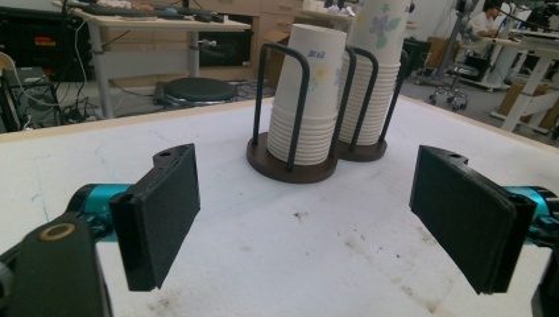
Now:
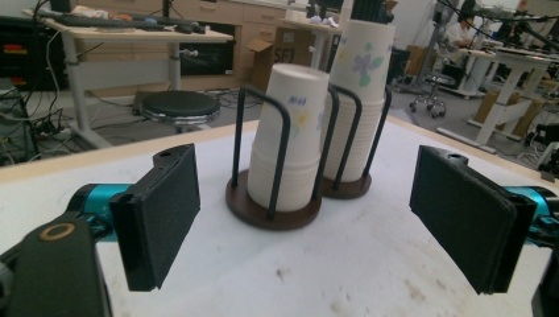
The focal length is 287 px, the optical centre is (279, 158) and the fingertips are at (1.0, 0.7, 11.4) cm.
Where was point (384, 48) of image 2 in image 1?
[401, 9]
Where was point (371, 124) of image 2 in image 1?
[387, 87]
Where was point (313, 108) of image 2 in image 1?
[331, 63]
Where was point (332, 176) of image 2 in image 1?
[348, 139]
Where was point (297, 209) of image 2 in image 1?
[314, 163]
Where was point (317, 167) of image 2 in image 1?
[334, 124]
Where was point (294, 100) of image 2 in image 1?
[313, 54]
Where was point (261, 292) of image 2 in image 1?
[281, 228]
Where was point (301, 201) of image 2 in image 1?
[318, 156]
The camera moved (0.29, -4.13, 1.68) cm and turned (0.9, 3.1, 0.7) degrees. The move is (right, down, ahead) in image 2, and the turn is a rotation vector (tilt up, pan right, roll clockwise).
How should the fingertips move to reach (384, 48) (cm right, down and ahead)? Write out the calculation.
Same point in image 1: (401, 9)
Lens distortion: small
With the camera's turn undone = (401, 9) rotated by (-0.9, -3.1, -0.7) degrees = (380, 16)
Parallax in y = 16 - 48 = -32 px
Pixels from centre = 16 - 158 = -142 px
Depth = (focal length * move down - pixels from centre * move ahead) / parallax = (287 * (-4.13) - (-142) * 1.68) / (-32) = (-1185.31 - (-238.56)) / (-32) = -946.75 / (-32) = 29.6 cm
Right of the camera = (x - centre x) * depth / focal length = (384 - 279) * 29.6 / 287 = 10.8 cm
Down from the camera = (y - centre y) * depth / focal length = (48 - 158) * 29.6 / 287 = -11.3 cm
Offset = (right, down, depth) - fingertips = (10.8, -11.3, 29.6) - (1.0, 0.7, 11.4) = (9.8, -12.0, 18.2) cm
If I closed now, would that point be between the fingertips? no
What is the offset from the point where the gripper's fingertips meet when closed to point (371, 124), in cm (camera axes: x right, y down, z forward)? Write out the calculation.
Same point in image 1: (387, 87)
Lens distortion: small
With the camera's turn undone = (387, 87) rotated by (-0.9, -3.1, -0.7) degrees = (368, 92)
Parallax in y = 92 - 124 = -32 px
Pixels from centre = 92 - 158 = -66 px
Depth = (focal length * move down - pixels from centre * move ahead) / parallax = (287 * (-4.13) - (-66) * 1.68) / (-32) = (-1185.31 - (-110.88)) / (-32) = -1074.43 / (-32) = 33.6 cm
Right of the camera = (x - centre x) * depth / focal length = (371 - 279) * 33.6 / 287 = 10.8 cm
Down from the camera = (y - centre y) * depth / focal length = (124 - 158) * 33.6 / 287 = -4.0 cm
Offset = (right, down, depth) - fingertips = (10.8, -4.0, 33.6) - (1.0, 0.7, 11.4) = (9.8, -4.7, 22.2) cm
If I closed now, would that point be between the fingertips? no
